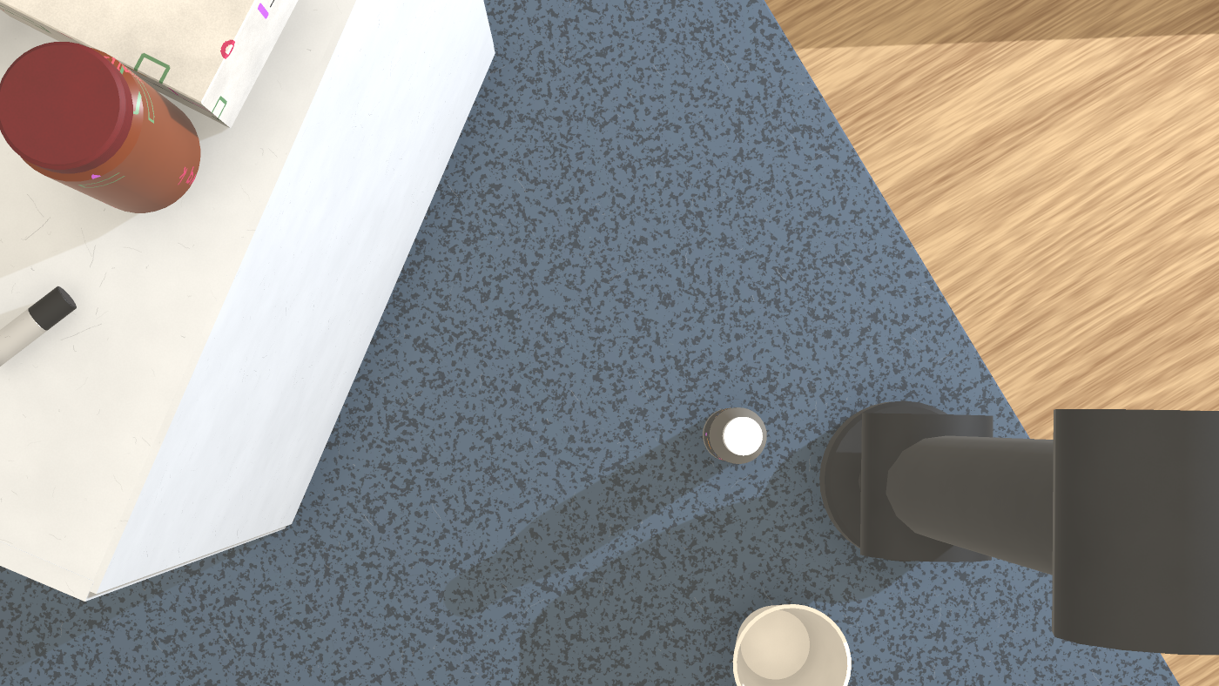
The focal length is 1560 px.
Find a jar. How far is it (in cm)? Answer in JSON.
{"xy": [97, 127], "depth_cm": 66.4}
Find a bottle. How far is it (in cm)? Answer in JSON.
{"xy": [735, 435], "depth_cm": 120.7}
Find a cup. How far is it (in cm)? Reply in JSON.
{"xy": [791, 649], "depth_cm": 131.0}
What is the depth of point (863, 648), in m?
1.31
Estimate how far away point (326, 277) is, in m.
1.02
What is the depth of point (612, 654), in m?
1.31
